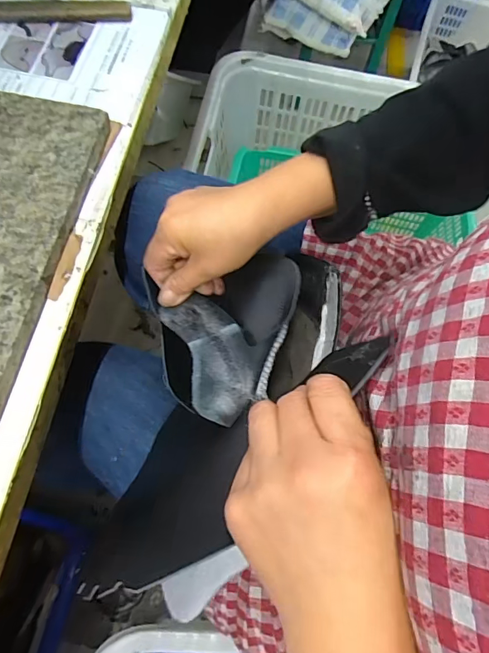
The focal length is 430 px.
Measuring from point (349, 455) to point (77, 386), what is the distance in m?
0.56

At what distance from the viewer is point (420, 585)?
0.566 ft

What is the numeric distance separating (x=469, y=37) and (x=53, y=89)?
155.6 cm

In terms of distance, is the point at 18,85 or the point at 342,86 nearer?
the point at 18,85

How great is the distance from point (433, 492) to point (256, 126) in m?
1.10

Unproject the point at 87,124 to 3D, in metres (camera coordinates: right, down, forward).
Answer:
(-0.148, -0.191, 0.388)

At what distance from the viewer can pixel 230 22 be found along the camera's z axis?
3.895ft

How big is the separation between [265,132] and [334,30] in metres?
0.31

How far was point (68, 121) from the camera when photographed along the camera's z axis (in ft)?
1.27

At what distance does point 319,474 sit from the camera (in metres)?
0.20

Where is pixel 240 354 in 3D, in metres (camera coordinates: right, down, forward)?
(-0.004, 0.019, 0.331)

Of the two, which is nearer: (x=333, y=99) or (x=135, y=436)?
(x=135, y=436)

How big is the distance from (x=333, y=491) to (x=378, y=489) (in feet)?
0.07

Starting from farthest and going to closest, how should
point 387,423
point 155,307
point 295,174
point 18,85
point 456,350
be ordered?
1. point 18,85
2. point 155,307
3. point 295,174
4. point 387,423
5. point 456,350

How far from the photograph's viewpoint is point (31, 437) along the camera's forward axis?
332 millimetres

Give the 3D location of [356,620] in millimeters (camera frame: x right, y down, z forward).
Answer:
(48, 124, 199)

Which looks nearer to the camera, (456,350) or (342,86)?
(456,350)

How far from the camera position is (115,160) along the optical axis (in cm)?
40.8

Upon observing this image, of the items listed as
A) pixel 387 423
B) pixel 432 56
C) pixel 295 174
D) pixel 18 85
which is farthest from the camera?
pixel 432 56

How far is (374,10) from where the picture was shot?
995mm

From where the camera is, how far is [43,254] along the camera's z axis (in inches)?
13.58

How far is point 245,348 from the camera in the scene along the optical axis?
333 mm

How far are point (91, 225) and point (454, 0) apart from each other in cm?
153.3
